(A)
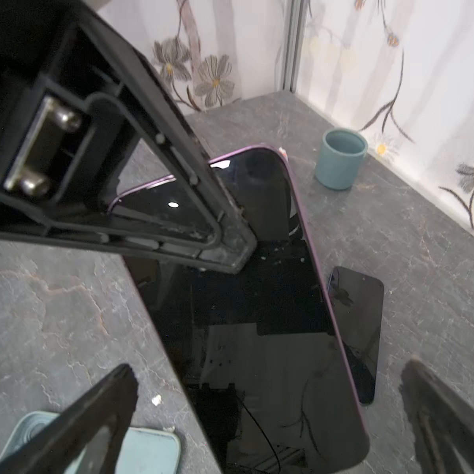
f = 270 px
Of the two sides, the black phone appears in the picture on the right.
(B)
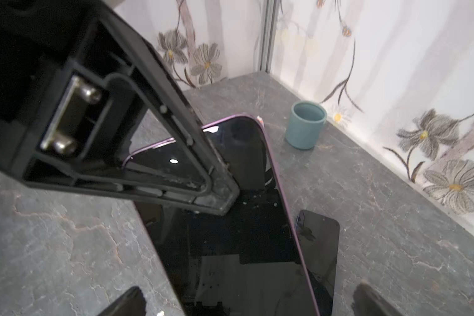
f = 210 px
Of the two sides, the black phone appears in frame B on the right.
